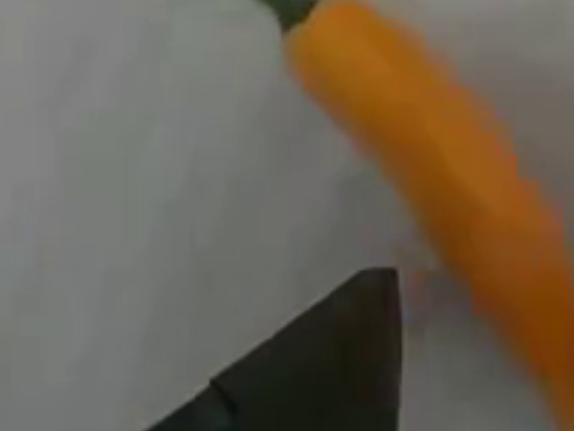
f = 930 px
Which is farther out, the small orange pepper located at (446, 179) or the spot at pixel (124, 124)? The spot at pixel (124, 124).
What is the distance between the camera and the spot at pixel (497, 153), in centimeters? 9.9 centimeters.
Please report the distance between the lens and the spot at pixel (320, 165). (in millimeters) 115 millimeters.
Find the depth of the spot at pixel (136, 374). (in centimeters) 12.4 centimeters.
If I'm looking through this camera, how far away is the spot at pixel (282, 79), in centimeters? 11.5 centimeters.
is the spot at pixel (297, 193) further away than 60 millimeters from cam Yes.
